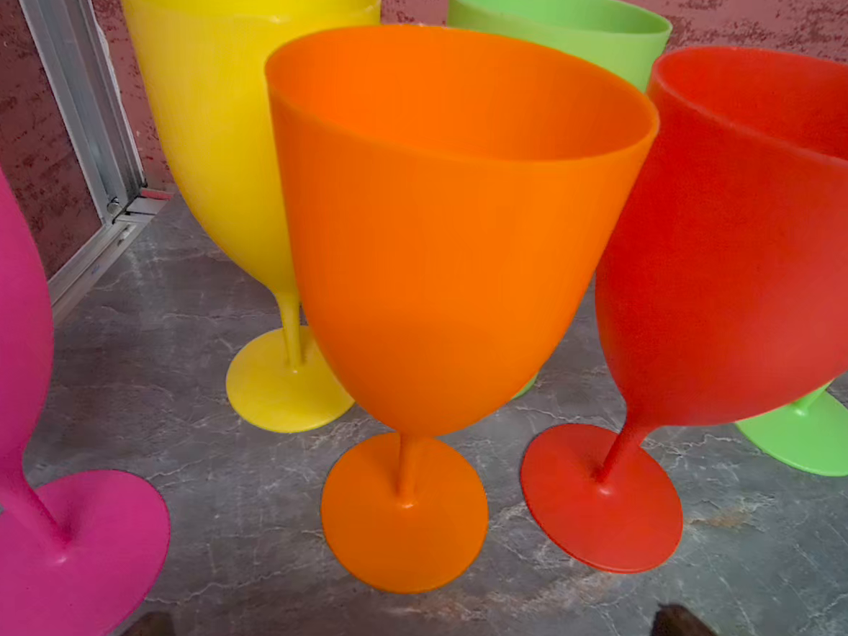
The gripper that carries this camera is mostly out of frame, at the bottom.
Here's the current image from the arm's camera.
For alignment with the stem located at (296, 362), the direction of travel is left.
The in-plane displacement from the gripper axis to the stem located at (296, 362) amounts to 0.063 metres to the left and 0.034 metres down.
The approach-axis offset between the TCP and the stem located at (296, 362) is 0.173 metres.
